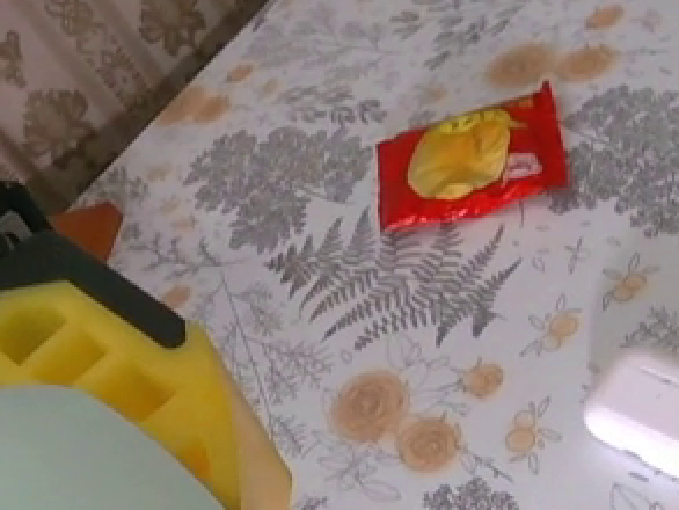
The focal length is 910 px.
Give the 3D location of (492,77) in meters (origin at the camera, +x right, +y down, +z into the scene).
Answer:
(0.091, -0.106, 0.568)

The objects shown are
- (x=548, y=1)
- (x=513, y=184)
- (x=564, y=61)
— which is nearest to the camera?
(x=513, y=184)

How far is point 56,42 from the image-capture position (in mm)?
739

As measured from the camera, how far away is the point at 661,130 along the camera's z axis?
481 millimetres

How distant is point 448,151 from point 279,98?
18.9cm

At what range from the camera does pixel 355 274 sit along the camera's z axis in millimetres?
509

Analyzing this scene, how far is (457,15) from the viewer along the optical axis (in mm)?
630

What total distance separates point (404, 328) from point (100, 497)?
0.377m

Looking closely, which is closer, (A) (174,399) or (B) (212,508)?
(B) (212,508)

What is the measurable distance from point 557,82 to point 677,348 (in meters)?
0.202

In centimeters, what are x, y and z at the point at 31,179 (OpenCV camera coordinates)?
(-26.2, -6.4, 75.6)

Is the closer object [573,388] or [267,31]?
[573,388]

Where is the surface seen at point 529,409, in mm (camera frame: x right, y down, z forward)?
(84, 69, 406)

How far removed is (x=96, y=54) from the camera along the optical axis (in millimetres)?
765

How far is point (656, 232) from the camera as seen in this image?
0.440 m

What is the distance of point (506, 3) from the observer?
61.3 centimetres

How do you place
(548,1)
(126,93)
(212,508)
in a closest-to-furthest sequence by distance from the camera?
(212,508) < (548,1) < (126,93)

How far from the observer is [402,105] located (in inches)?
23.31

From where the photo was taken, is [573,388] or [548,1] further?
[548,1]

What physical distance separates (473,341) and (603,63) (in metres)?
0.193

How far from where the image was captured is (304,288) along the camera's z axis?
0.520 meters

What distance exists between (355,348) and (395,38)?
0.263 meters

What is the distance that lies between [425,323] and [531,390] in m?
0.072
